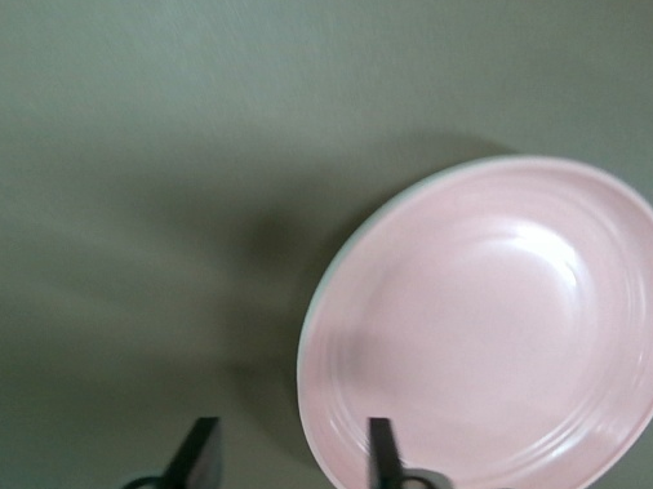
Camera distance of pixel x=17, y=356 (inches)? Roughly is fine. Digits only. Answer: 9
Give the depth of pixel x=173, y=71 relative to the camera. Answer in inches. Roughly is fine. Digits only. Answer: 8
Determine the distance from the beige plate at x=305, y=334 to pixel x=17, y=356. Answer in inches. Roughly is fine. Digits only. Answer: 5
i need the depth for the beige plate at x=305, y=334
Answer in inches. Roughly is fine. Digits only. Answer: 9
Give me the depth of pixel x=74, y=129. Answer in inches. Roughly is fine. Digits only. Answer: 8
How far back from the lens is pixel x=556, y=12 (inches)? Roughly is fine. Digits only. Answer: 9
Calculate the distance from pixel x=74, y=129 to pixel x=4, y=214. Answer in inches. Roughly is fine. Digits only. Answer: 2
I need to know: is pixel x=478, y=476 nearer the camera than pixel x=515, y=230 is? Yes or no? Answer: No
